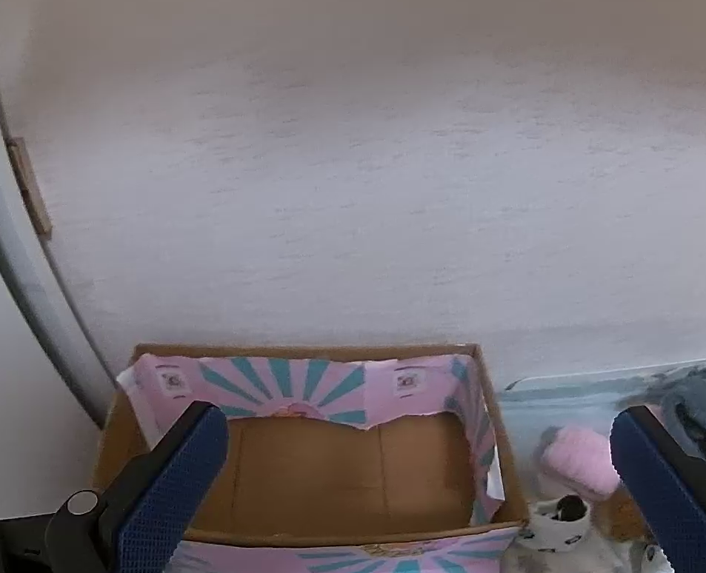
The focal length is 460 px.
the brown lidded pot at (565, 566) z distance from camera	not in view
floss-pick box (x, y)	not visible
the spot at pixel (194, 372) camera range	41 centimetres
